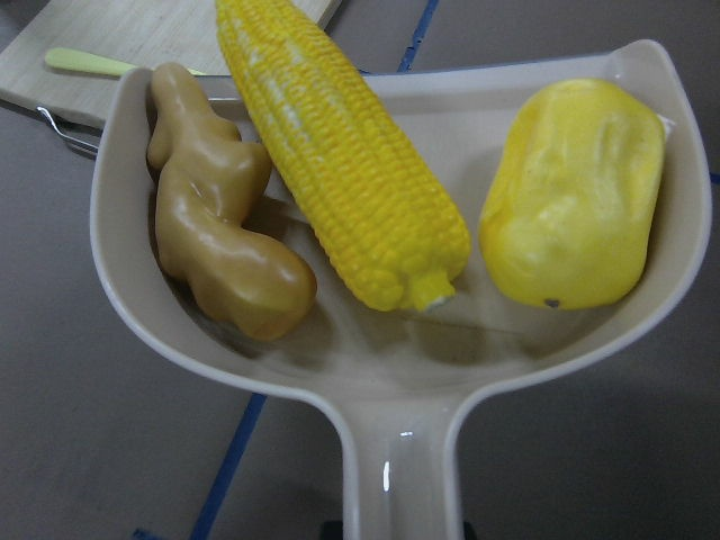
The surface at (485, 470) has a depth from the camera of 324 millimetres.
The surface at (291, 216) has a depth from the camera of 216 millimetres.
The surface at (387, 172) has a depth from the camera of 182 millimetres.
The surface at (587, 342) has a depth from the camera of 167 millimetres.
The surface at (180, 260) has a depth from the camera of 189 millimetres.
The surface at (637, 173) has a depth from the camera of 176 millimetres.
